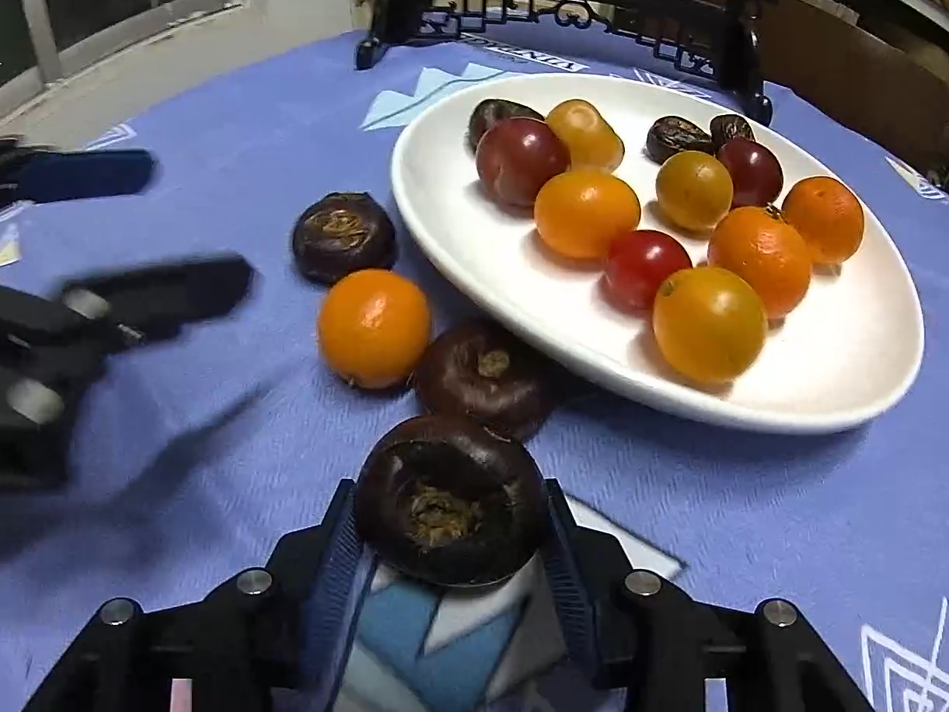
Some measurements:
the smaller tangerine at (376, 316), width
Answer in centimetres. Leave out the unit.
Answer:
3.4
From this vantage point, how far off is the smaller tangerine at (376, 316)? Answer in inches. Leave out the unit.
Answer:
5.3
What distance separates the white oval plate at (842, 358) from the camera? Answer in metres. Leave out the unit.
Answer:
0.146
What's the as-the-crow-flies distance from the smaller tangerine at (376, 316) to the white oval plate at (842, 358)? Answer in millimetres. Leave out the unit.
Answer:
180
